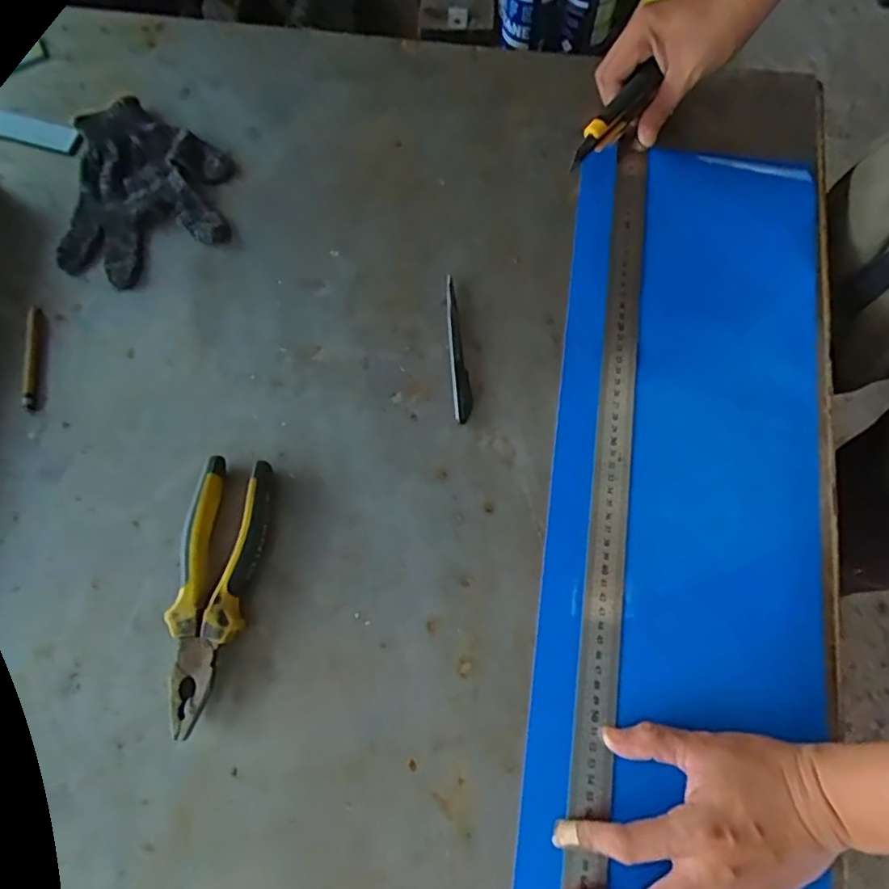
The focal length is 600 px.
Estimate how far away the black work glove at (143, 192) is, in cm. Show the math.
Edge pixels: (129, 95), (129, 290)
Physical size across the line of sight: about 17.6 cm
Apparent size = 290 - 95 = 195 px
Depth = focal length * physical size / apparent size = 600 * 17.6 / 195 = 54.2 cm
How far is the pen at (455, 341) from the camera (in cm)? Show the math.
Edge pixels: (452, 276), (464, 424)
Physical size across the line of sight: about 12.2 cm
Apparent size = sqrt((464 - 452)^2 + (424 - 276)^2) = 148 px
Depth = focal length * physical size / apparent size = 600 * 12.2 / 148 = 49.5 cm
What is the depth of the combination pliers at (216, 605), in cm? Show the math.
Edge pixels: (257, 461), (187, 737)
Physical size across the line of sight: about 20.5 cm
Apparent size = sqrt((257 - 187)^2 + (737 - 461)^2) = 285 px
Depth = focal length * physical size / apparent size = 600 * 20.5 / 285 = 43.2 cm
